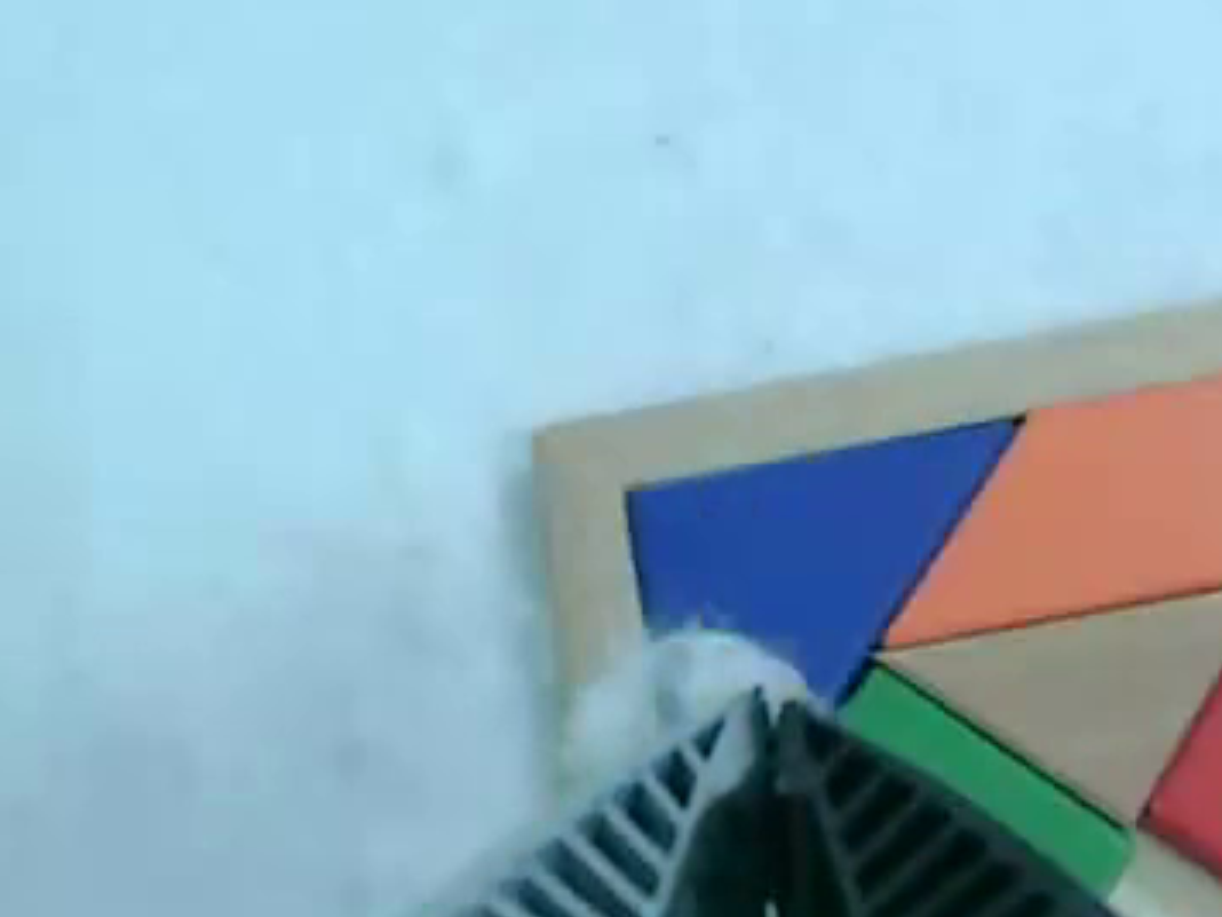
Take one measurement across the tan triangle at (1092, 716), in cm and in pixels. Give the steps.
Real span ≈ 2.0 cm
Edge pixels: (1075, 620), (1110, 816)
Apparent span = √((1110 - 1075)² + (816 - 620)²) = 199 px
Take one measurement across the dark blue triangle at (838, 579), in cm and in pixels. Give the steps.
Real span ≈ 2.4 cm
Edge pixels: (816, 455), (857, 678)
Apparent span = √((857 - 816)² + (678 - 455)²) = 227 px
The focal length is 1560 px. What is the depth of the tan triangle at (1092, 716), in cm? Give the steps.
Distance = focal length × real span / apparent span = 1560 × 2.0 / 199 = 15.7 cm
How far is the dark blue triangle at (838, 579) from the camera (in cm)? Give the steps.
Distance = focal length × real span / apparent span = 1560 × 2.4 / 227 = 16.5 cm
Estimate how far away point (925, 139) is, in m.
0.185
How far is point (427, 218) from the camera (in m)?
0.182
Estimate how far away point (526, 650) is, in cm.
17.1
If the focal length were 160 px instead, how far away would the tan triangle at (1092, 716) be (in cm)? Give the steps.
Distance = focal length × real span / apparent span = 160 × 2.0 / 199 = 1.6 cm
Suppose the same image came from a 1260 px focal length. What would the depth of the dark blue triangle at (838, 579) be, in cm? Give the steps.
Distance = focal length × real span / apparent span = 1260 × 2.4 / 227 = 13.3 cm
